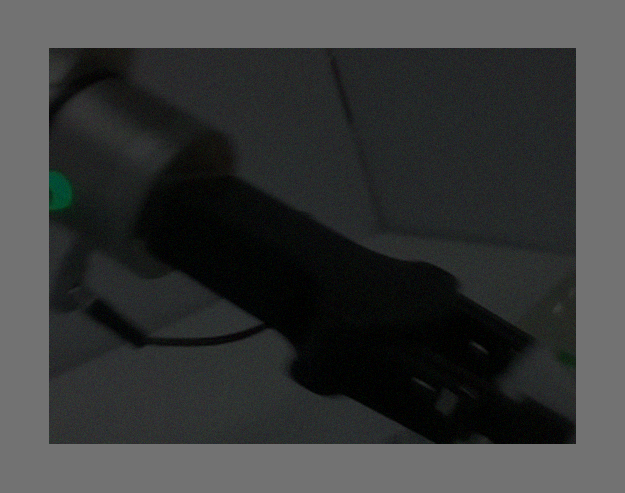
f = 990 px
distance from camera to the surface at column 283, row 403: 67.0 cm
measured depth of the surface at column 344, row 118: 100.3 cm
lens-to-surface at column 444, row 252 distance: 88.5 cm
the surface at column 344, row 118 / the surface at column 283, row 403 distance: 41.1 cm
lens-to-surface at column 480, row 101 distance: 79.3 cm
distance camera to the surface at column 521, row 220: 80.4 cm
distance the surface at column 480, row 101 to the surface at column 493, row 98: 1.9 cm
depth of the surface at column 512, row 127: 76.7 cm
